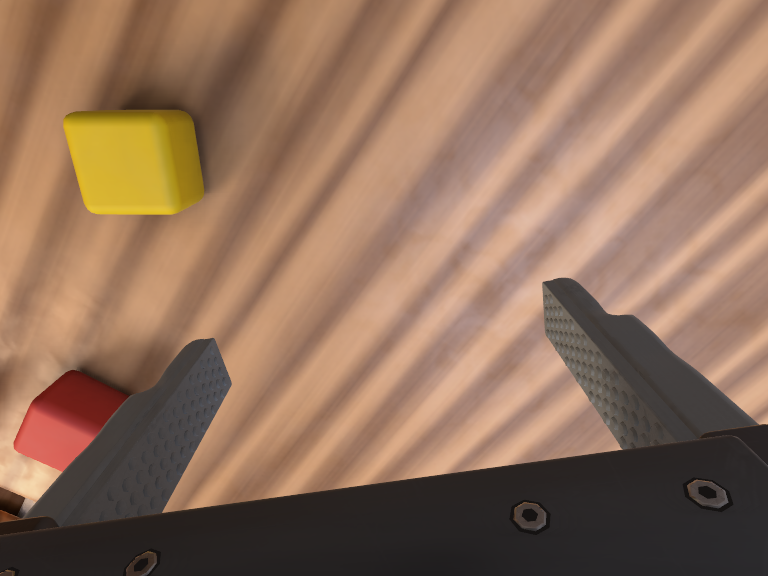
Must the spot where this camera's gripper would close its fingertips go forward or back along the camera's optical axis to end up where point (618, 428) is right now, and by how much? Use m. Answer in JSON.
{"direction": "back", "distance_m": 0.051}

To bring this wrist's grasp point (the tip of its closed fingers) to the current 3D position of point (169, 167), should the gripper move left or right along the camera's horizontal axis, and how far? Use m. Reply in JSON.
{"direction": "left", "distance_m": 0.125}

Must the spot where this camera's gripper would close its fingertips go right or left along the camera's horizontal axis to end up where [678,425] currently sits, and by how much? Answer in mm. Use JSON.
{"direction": "right", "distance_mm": 54}

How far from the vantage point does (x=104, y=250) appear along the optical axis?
331mm

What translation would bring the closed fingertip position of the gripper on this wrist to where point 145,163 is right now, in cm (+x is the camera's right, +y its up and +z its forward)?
(-13.7, 8.8, 10.5)

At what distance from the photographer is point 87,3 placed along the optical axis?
0.269 m

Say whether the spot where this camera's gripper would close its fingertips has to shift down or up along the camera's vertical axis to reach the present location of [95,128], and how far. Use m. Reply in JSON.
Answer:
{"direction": "up", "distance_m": 0.106}

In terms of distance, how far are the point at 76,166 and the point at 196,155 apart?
0.221 ft

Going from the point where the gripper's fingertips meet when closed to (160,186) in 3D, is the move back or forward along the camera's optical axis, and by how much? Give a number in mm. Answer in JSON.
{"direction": "forward", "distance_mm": 110}

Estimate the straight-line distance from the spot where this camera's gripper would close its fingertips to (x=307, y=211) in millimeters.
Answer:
188

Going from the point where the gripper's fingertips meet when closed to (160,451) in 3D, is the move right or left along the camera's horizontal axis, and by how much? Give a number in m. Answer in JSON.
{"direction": "left", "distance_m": 0.055}

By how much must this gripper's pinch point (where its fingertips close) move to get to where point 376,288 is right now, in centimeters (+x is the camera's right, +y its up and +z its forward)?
(-0.4, 1.6, 18.9)

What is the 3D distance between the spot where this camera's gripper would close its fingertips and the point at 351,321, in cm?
20.2

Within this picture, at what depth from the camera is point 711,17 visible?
267mm

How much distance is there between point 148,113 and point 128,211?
6.0cm

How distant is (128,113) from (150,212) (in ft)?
0.185

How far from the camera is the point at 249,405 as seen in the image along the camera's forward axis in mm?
386

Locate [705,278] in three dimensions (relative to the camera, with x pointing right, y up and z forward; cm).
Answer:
(24.2, 0.7, 33.3)

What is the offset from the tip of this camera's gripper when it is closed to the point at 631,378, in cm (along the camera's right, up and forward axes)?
(5.4, -0.3, -5.9)

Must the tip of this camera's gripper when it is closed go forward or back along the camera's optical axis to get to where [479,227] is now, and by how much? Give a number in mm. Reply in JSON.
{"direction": "forward", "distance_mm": 169}
